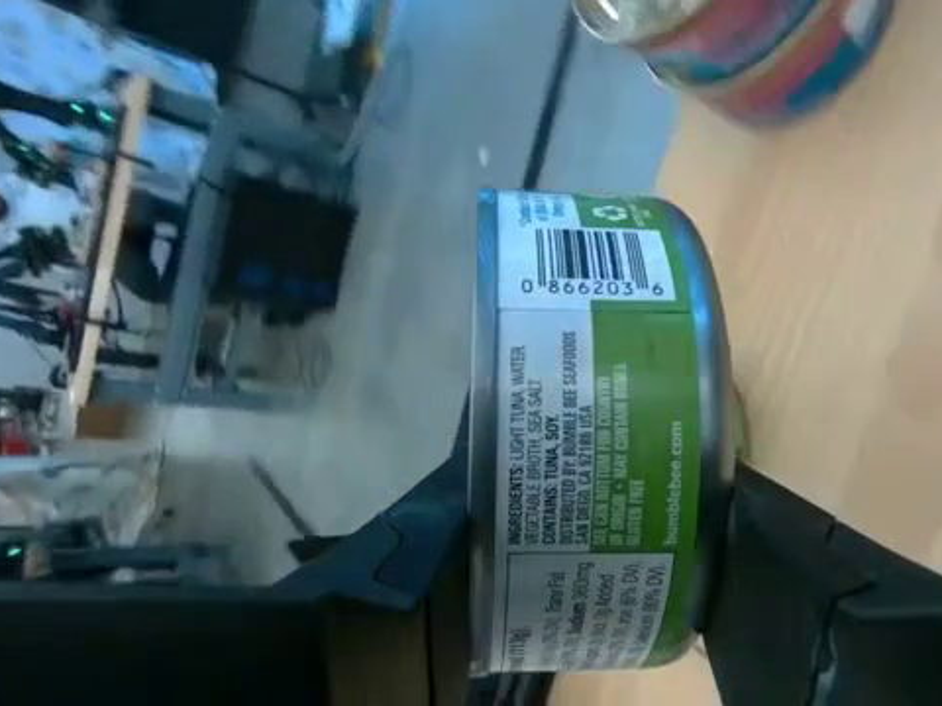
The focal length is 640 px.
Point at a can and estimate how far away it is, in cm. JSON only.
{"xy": [595, 436], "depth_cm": 7.8}
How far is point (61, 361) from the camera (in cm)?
245.2
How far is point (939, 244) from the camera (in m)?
0.202
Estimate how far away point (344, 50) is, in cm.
264.7
